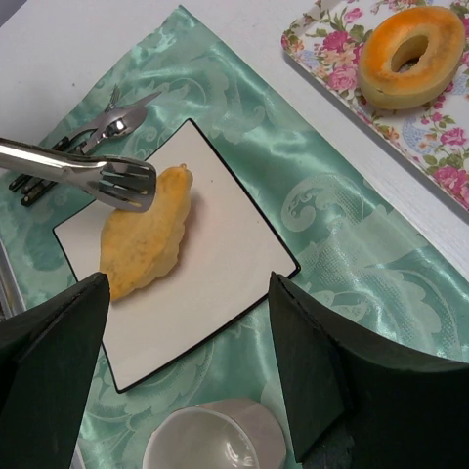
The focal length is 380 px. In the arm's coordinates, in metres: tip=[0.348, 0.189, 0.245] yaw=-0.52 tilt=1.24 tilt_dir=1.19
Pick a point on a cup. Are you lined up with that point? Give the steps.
Cup: pixel (244, 429)
Going straight down, the gripper lands at: (285, 334)
Error right in the picture ≈ -0.012 m
Error up in the picture ≈ -0.067 m
Picture right, in the arm's axes = (cos(yaw), sin(yaw)) = (cos(-0.52), sin(-0.52)) = (0.868, -0.497)
Picture up, in the arm's axes = (-sin(yaw), cos(yaw)) = (0.497, 0.868)
Move = error right * picture right + error up * picture up = -0.012 * (0.868, -0.497) + (-0.067) * (0.497, 0.868) = (-0.044, -0.052) m
Target = tip + move = (0.348, 0.189) + (-0.044, -0.052) = (0.304, 0.137) m
Distance to move = sqrt((-0.044)^2 + (-0.052)^2) = 0.068 m
Lined up (within 0.02 m)? 0.068 >= 0.02, so no
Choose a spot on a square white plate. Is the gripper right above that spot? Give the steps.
Square white plate: pixel (231, 248)
Going straight down, the gripper lands at: (285, 334)
Error right in the picture ≈ -0.047 m
Error up in the picture ≈ 0.082 m
Picture right, in the arm's axes = (cos(yaw), sin(yaw)) = (cos(-0.52), sin(-0.52)) = (0.868, -0.497)
Picture up, in the arm's axes = (-sin(yaw), cos(yaw)) = (0.497, 0.868)
Move = error right * picture right + error up * picture up = -0.047 * (0.868, -0.497) + 0.082 * (0.497, 0.868) = (0.000, 0.095) m
Target = tip + move = (0.348, 0.189) + (0.000, 0.095) = (0.348, 0.284) m
Distance to move = sqrt(0.000^2 + 0.095^2) = 0.095 m
Lined up (within 0.02 m)? 0.095 >= 0.02, so no
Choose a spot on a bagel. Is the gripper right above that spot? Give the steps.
Bagel: pixel (424, 33)
Going straight down, the gripper lands at: (285, 334)
Error right in the picture ≈ 0.147 m
Error up in the picture ≈ 0.253 m
Picture right, in the arm's axes = (cos(yaw), sin(yaw)) = (cos(-0.52), sin(-0.52)) = (0.868, -0.497)
Picture up, in the arm's axes = (-sin(yaw), cos(yaw)) = (0.497, 0.868)
Move = error right * picture right + error up * picture up = 0.147 * (0.868, -0.497) + 0.253 * (0.497, 0.868) = (0.253, 0.147) m
Target = tip + move = (0.348, 0.189) + (0.253, 0.147) = (0.601, 0.336) m
Distance to move = sqrt(0.253^2 + 0.147^2) = 0.293 m
Lined up (within 0.02 m)? 0.293 >= 0.02, so no
